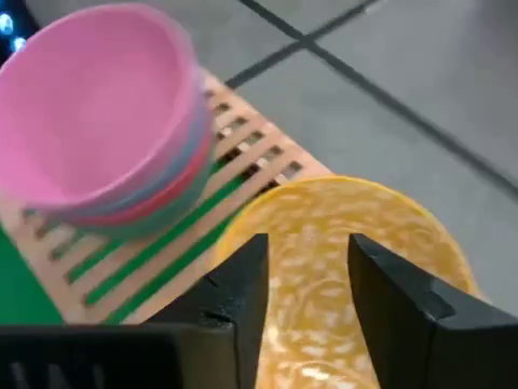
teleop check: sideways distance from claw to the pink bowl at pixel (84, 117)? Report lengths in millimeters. 177 mm left
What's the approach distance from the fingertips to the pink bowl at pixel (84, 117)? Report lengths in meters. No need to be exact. 0.20 m
